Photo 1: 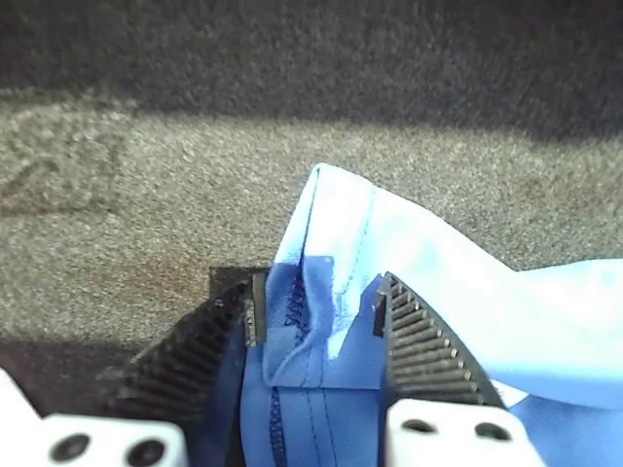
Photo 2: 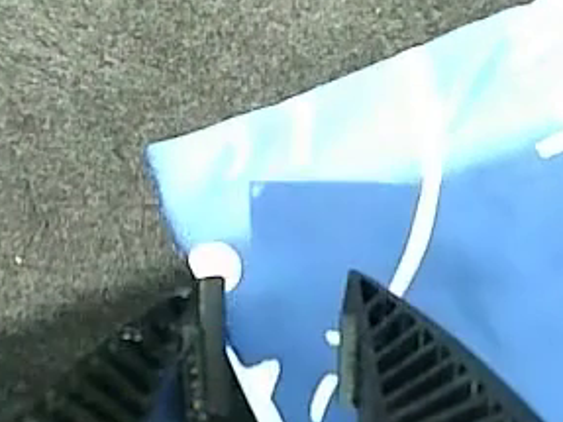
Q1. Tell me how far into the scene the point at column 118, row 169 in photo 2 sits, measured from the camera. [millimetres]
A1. The point at column 118, row 169 in photo 2 sits about 192 millimeters away.

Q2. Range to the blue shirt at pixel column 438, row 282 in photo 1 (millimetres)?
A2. 134 millimeters from the camera.

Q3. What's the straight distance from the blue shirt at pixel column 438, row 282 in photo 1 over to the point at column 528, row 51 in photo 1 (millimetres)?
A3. Approximately 73 millimeters.

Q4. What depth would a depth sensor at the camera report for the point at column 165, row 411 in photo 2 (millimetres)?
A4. About 114 millimeters.

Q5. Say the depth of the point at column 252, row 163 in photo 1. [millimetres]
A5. It's about 135 millimeters away.

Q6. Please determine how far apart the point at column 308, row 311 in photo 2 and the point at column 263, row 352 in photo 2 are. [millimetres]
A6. ~12 millimeters

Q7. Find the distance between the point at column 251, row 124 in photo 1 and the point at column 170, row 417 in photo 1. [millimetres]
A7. It's about 84 millimeters.

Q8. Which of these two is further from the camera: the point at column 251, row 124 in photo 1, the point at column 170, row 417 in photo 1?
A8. The point at column 251, row 124 in photo 1 is the more distant one.

